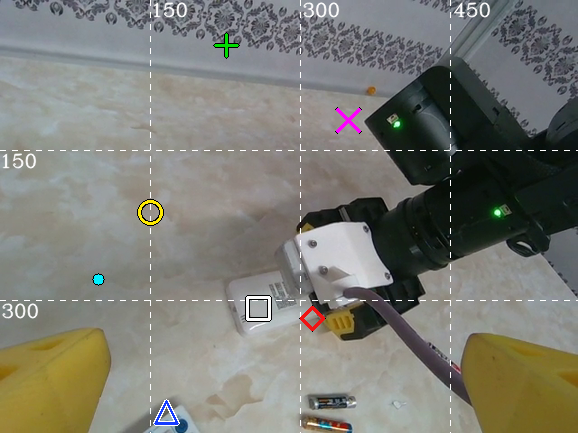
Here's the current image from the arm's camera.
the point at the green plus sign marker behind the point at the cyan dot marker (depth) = 25.1 cm
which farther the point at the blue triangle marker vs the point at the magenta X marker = the point at the magenta X marker
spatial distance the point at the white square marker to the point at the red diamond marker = 6.4 cm
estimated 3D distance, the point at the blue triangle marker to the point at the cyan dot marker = 12.1 cm
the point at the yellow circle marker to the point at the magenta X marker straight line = 39.7 cm
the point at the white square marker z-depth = 31.9 cm
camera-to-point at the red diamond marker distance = 35.4 cm
